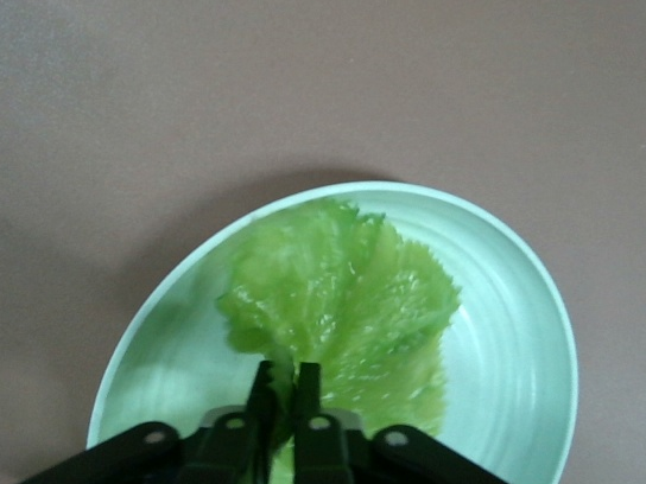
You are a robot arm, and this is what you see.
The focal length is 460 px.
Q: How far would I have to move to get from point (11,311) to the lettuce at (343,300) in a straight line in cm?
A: Approx. 11.5 cm
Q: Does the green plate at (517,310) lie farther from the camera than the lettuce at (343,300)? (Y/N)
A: Y
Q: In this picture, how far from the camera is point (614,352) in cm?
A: Approx. 24.0 cm
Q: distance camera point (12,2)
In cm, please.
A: Approx. 14.3 cm
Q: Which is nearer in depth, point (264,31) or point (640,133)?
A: Point (264,31)
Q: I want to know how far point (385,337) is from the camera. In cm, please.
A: Approx. 16.2 cm
